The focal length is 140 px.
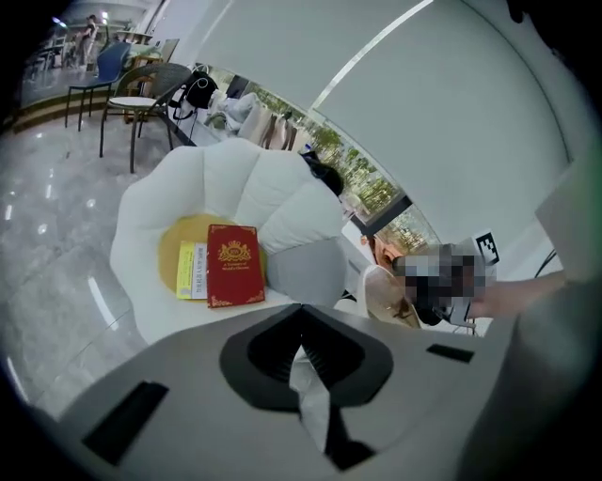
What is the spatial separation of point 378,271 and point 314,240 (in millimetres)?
407

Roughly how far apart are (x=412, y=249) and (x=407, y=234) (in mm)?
163

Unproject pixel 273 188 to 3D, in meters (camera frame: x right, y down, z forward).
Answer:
(-0.104, -0.198, 0.535)

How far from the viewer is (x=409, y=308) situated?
0.655 m

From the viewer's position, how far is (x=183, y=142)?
3.085 ft

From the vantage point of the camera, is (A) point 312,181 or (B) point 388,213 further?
(B) point 388,213

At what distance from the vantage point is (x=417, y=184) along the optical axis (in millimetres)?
669

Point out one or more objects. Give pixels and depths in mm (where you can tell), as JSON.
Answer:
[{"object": "white petal-shaped sofa", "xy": [155, 211]}, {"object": "red book", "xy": [233, 265], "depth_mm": 426}]

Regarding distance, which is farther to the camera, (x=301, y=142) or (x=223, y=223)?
(x=301, y=142)

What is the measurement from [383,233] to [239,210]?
42.54 inches

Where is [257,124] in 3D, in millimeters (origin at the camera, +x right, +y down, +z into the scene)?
(-240, -649, 660)

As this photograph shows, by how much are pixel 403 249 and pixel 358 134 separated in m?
0.995

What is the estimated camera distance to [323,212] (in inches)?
20.27

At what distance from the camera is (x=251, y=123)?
2.158 ft

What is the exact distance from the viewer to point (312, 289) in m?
0.459

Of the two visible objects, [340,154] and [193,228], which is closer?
[193,228]

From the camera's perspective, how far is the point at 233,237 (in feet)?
1.523

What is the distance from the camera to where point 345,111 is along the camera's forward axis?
25.48 inches
